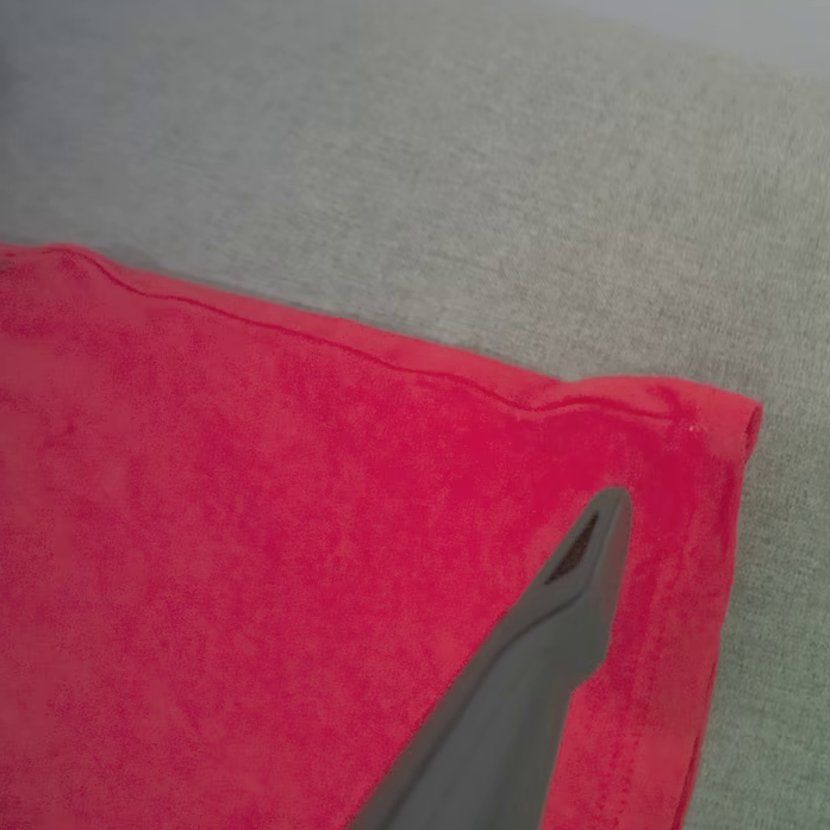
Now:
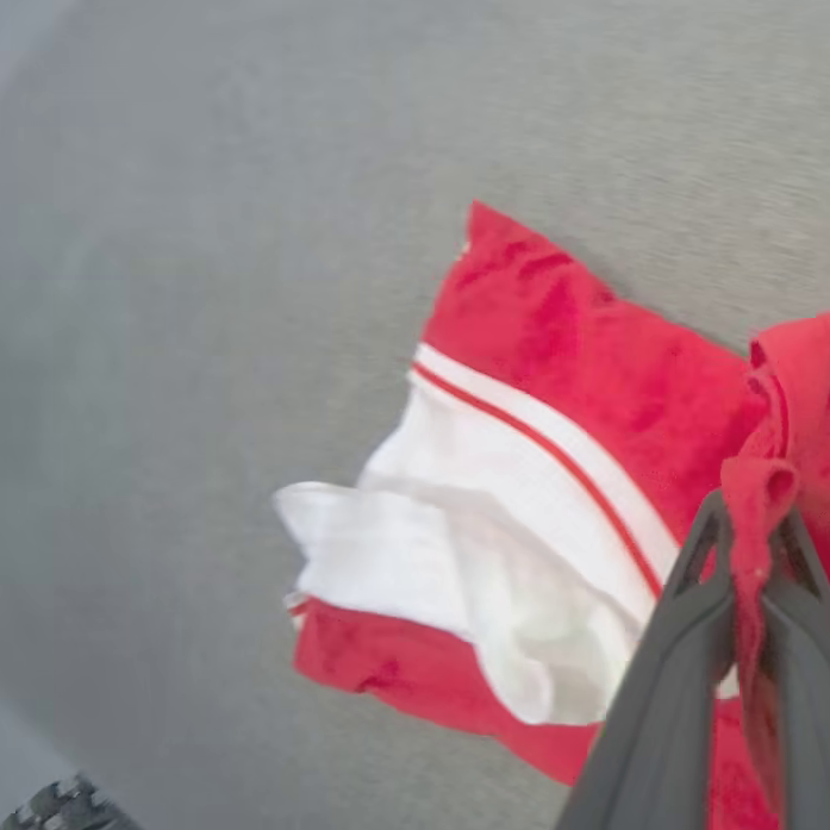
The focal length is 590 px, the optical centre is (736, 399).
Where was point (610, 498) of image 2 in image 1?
out of view
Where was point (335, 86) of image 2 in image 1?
out of view
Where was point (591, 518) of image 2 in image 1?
out of view
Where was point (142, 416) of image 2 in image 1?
out of view
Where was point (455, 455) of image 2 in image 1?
out of view
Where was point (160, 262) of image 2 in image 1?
out of view
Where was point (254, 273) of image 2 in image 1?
out of view
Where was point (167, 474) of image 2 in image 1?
out of view
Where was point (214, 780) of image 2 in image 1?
out of view
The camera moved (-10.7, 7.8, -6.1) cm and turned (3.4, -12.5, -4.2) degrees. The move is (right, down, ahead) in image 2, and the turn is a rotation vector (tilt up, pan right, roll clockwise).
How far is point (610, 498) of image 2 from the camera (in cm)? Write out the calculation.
Same point in image 1: out of view, so can't triangulate
Depth ≈ 17.8 cm
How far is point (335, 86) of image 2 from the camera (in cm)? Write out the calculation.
Same point in image 1: out of view, so can't triangulate
Depth ≈ 31.2 cm
